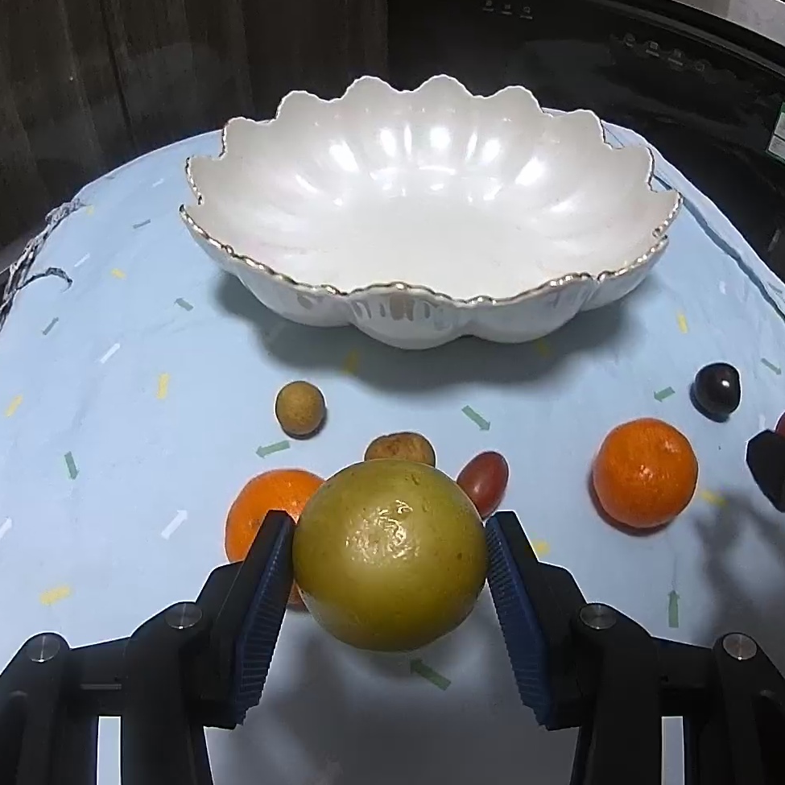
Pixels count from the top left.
Operator: Compare the white scalloped bowl with the yellow-green round fruit at (388, 541): which one is closer to the camera?
[A] the white scalloped bowl
[B] the yellow-green round fruit
Robot: B
Operator: Estimate the distance from the camera to the small red tomato at (482, 480).
[A] 185 millimetres
[B] 363 millimetres
[C] 94 millimetres
Robot: A
Operator: Tell me the distance between the black oven at (719, 72) and the white scalloped bowl at (433, 214).
[A] 731 millimetres
[B] 382 millimetres
Robot: B
Operator: What's the grasp width for the yellow-green round fruit at (388, 541)?
[A] 86 millimetres
[B] 42 millimetres
Robot: B
